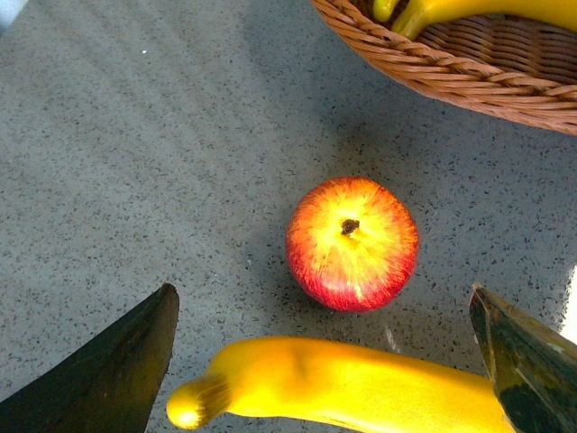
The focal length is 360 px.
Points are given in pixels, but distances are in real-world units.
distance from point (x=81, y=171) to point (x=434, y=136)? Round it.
The distance is about 26 centimeters.
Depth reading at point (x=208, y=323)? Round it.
Around 22 centimeters.
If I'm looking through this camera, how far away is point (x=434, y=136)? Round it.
The camera is 25 centimeters from point (x=434, y=136).
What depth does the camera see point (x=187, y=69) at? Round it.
Close to 30 centimeters.
